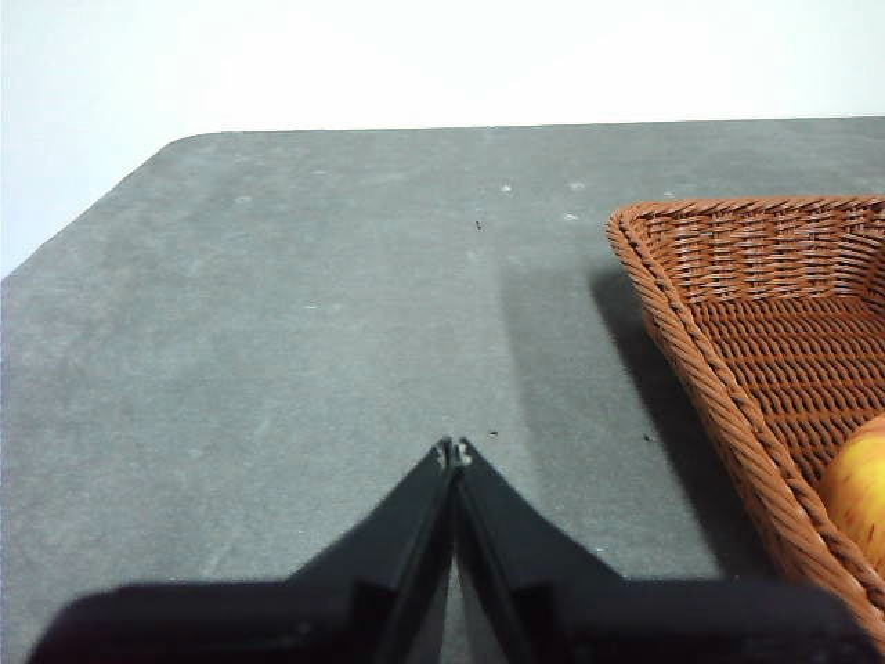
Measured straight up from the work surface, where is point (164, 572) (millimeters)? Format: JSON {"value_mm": 0}
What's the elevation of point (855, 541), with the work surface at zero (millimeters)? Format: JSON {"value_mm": 60}
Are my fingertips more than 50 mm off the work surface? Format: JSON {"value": true}
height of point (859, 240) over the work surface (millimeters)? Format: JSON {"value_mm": 42}
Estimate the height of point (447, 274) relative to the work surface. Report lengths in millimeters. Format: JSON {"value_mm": 0}
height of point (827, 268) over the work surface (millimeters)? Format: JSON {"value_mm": 26}
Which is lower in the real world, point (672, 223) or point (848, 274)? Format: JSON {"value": "point (848, 274)"}
